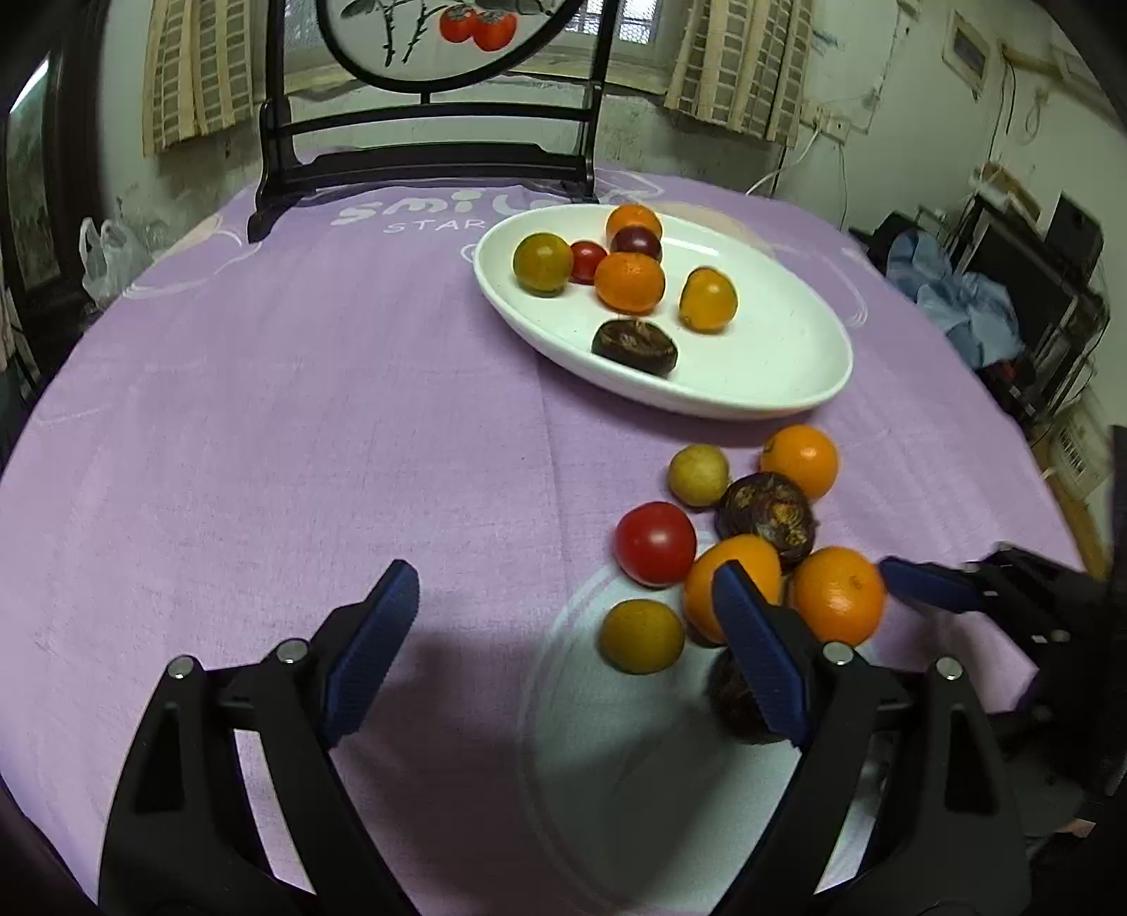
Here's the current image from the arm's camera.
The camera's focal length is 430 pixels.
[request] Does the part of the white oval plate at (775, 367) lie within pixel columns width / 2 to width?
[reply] Yes.
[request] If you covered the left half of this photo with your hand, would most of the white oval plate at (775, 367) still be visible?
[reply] Yes.
